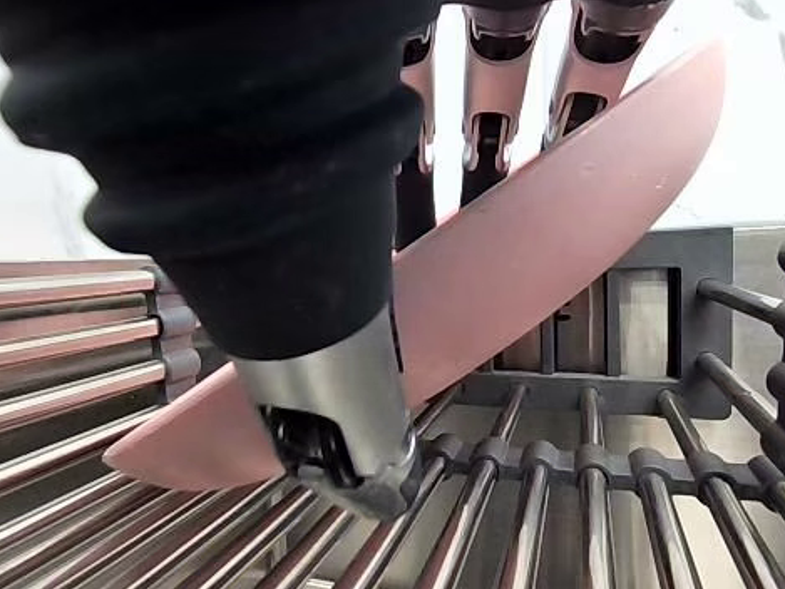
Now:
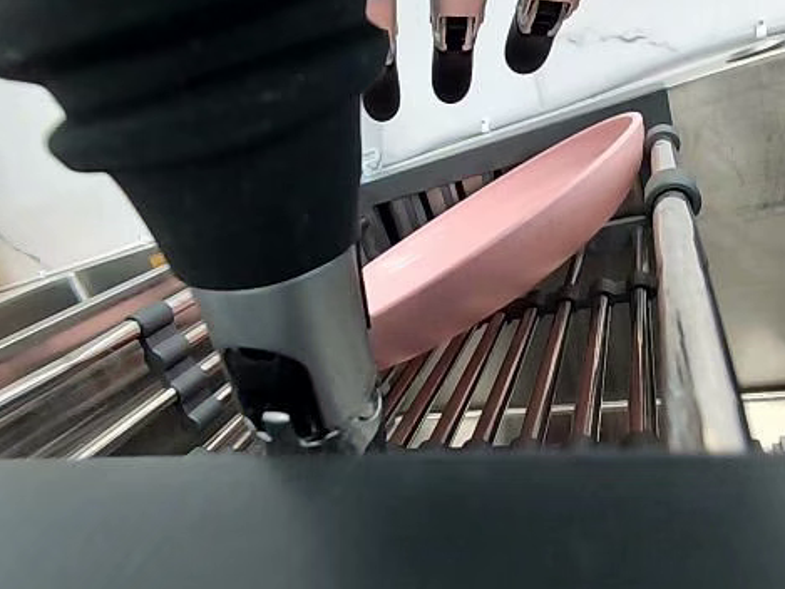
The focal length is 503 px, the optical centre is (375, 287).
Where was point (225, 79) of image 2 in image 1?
on the gripper
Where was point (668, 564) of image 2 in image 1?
on the gripper
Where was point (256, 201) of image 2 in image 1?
on the gripper
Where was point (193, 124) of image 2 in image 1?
on the gripper
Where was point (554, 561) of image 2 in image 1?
on the gripper
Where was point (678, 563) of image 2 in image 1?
on the gripper
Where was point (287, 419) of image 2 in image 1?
on the gripper
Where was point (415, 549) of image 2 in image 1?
on the gripper
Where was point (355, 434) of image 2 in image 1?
on the gripper
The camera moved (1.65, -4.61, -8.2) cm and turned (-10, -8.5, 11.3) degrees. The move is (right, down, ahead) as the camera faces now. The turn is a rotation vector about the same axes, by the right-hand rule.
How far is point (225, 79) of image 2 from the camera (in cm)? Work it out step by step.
Match in image 1: it moves with the camera, so can't triangulate
Depth by eye ≈ 5.0 cm
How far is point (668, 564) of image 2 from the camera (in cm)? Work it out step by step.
Match in image 1: it moves with the camera, so can't triangulate
Depth by eye ≈ 3.7 cm
